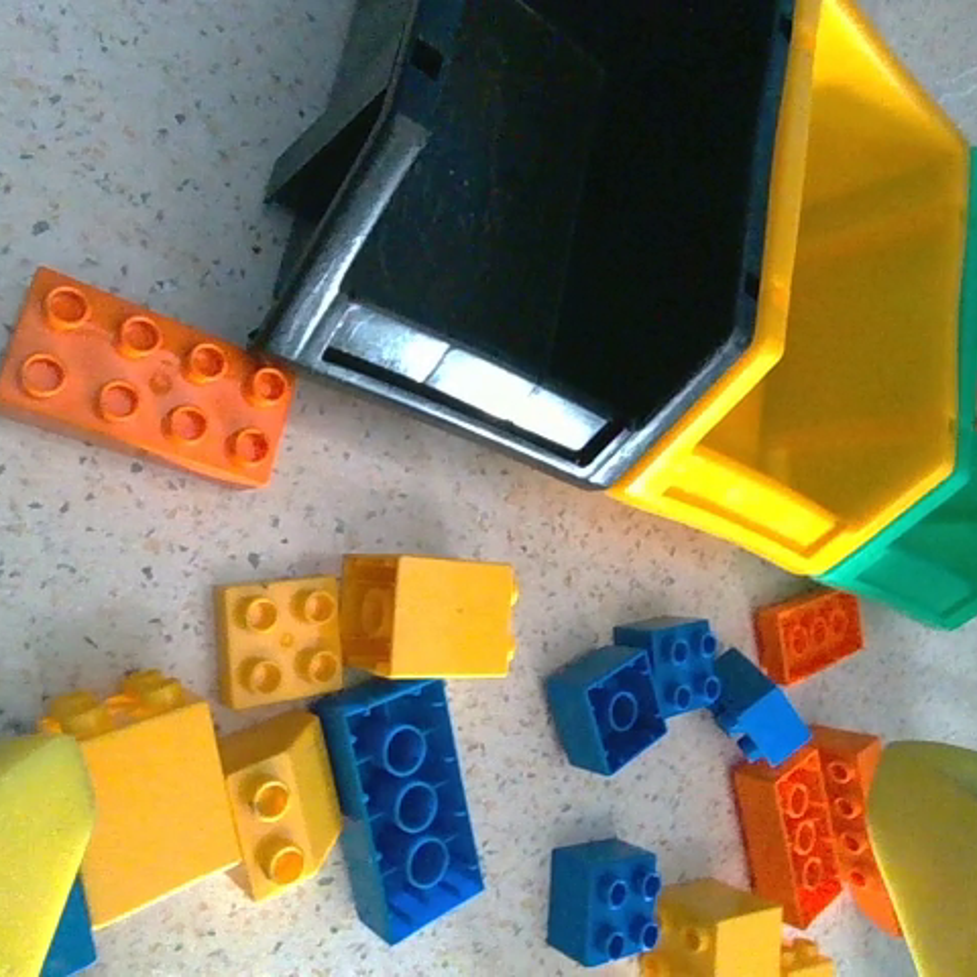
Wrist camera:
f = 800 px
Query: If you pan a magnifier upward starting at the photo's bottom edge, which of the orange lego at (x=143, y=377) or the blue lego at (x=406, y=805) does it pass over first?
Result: the blue lego
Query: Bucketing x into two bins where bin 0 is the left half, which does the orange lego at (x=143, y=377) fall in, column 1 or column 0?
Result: column 0
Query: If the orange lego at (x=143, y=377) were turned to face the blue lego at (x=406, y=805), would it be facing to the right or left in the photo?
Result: right
